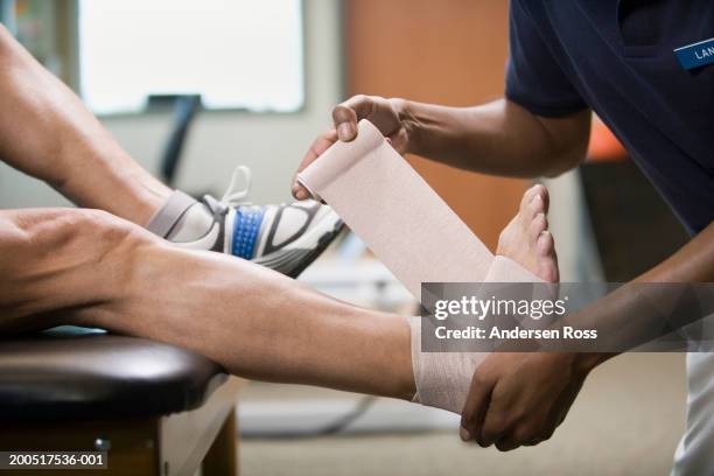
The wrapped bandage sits 4.8 feet from the camera.
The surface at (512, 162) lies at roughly 6.2 feet from the camera.
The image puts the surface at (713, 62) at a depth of 4.8 feet.
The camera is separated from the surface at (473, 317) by 4.6 feet.
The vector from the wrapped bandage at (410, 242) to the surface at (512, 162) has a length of 1.6 feet.
